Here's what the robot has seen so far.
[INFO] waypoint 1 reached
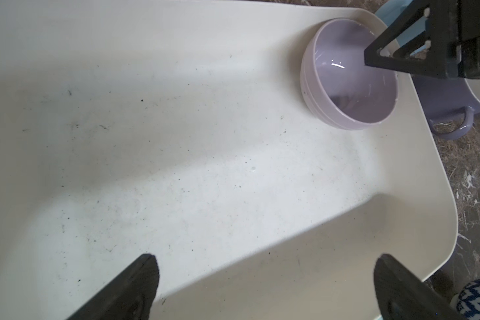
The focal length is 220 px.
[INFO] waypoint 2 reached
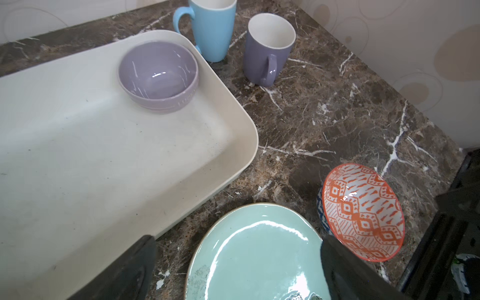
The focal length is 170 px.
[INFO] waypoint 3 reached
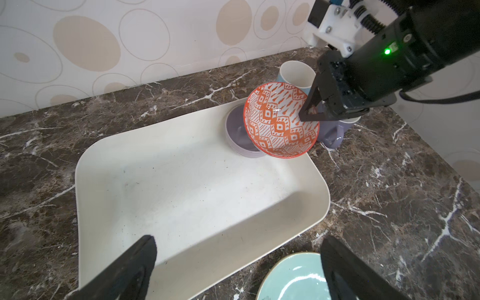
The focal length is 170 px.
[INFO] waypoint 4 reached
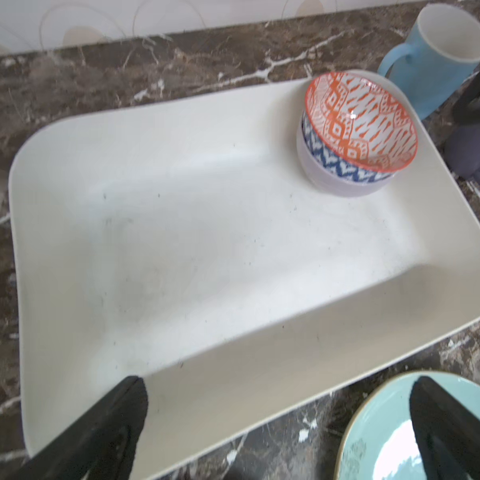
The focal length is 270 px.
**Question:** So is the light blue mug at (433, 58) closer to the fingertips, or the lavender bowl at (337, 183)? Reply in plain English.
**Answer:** It's the lavender bowl that's closer.

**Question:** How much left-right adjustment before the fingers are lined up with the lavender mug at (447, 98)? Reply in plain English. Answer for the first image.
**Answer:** Best guess: 25.1 cm to the right.

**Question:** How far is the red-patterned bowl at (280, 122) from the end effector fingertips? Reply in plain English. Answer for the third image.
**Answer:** Looks like 23.7 cm.

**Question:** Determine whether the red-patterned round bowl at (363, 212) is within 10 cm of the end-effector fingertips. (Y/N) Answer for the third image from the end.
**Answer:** N

